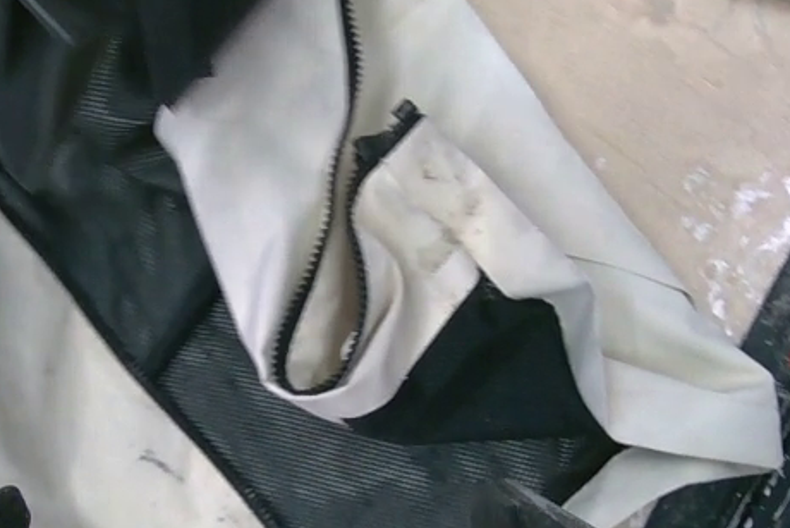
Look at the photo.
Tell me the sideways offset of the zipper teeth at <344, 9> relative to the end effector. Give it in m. Something like 0.028m to the right.
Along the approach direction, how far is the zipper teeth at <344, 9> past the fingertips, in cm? 24.3cm or so.
